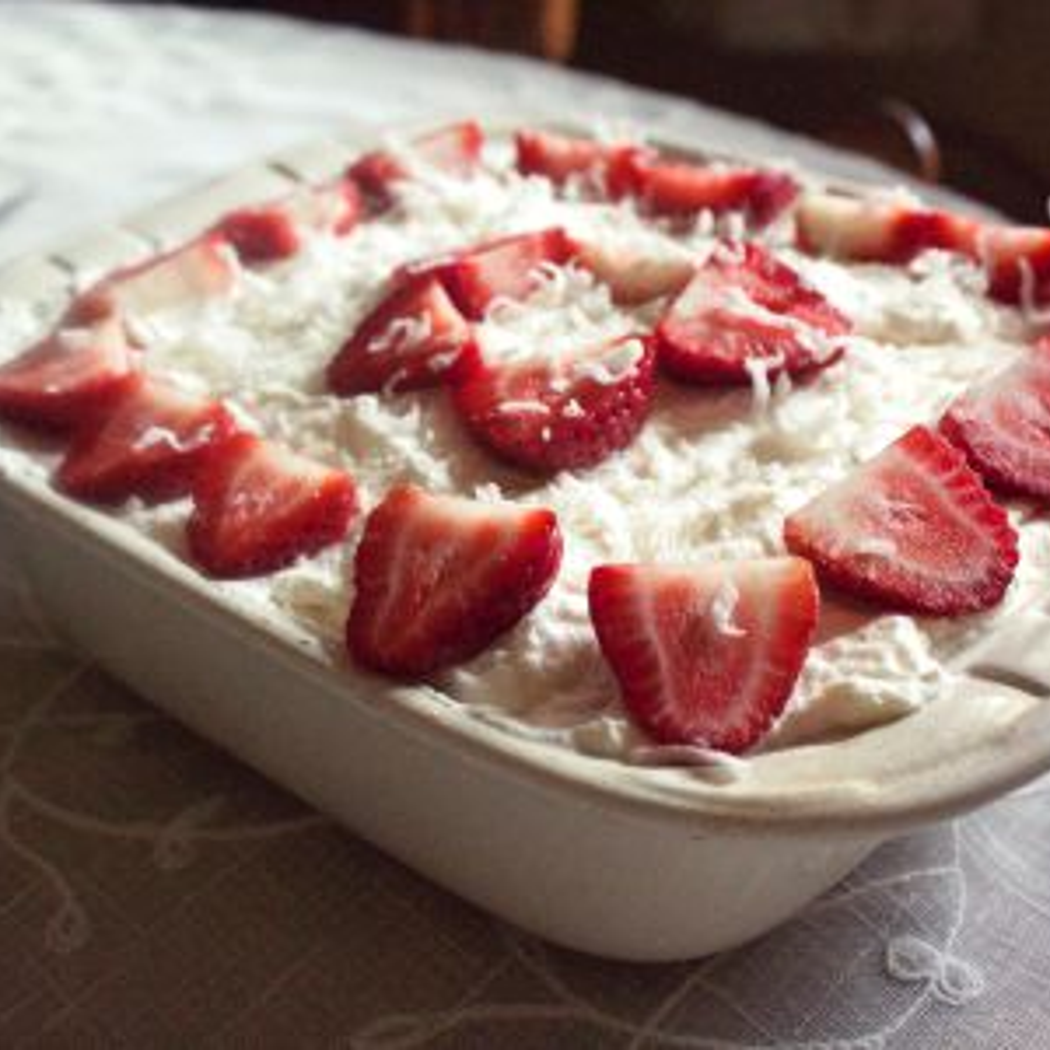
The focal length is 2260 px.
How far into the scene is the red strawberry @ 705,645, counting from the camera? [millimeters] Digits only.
341
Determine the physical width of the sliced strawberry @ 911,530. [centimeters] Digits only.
4
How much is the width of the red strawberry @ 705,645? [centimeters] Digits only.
3
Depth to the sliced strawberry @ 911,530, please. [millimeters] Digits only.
366
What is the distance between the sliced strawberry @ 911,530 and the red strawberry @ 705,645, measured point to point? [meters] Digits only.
0.05
